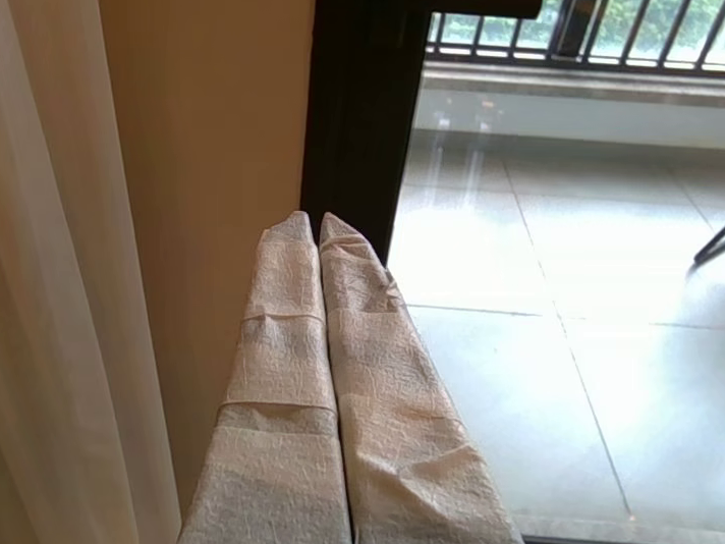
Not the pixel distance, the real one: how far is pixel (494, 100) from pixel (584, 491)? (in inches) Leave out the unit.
49.4
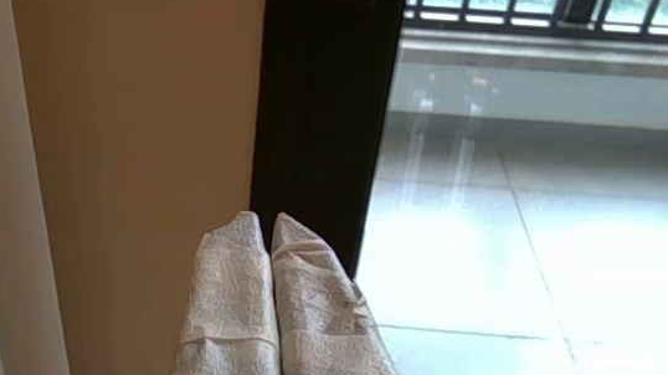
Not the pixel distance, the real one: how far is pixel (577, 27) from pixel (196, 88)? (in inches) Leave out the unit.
74.3
